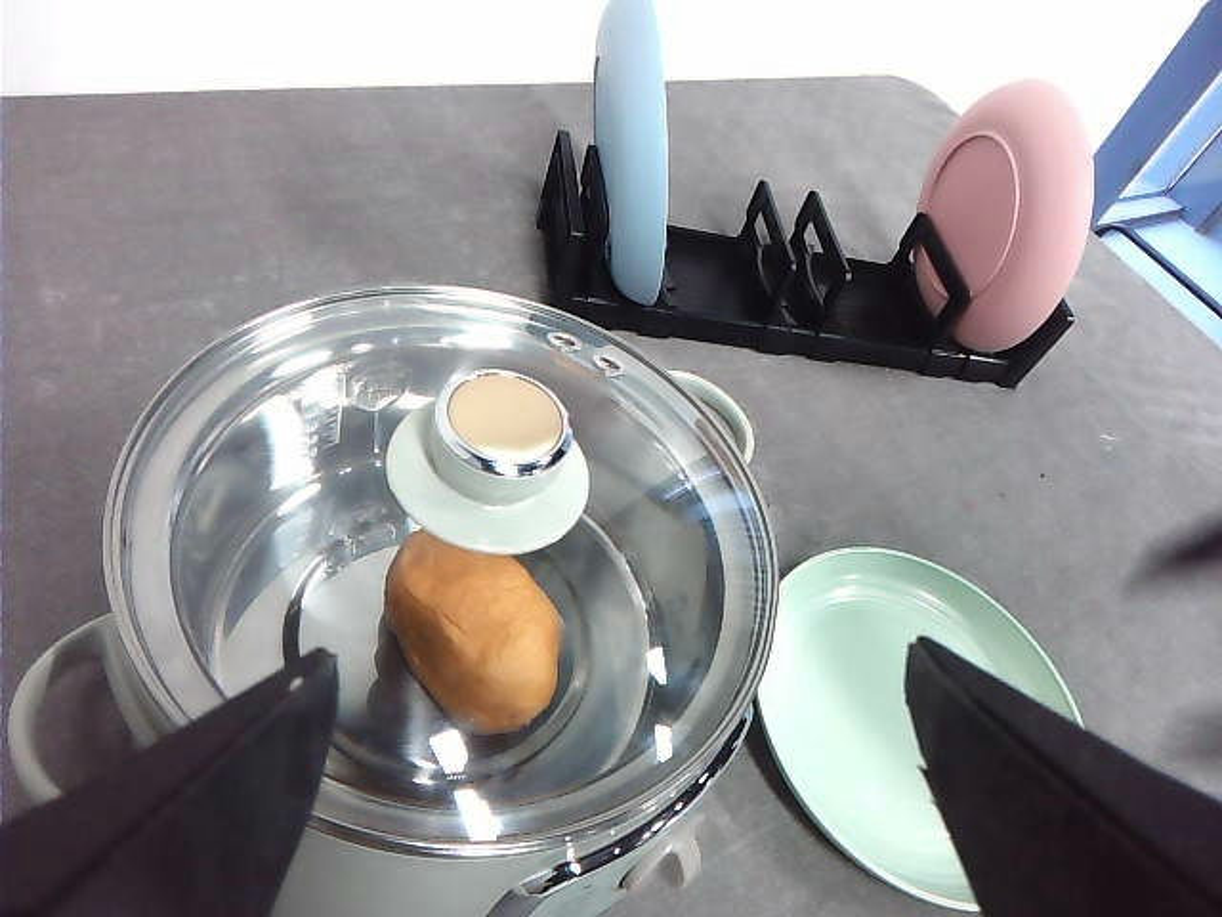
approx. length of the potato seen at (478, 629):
4 in
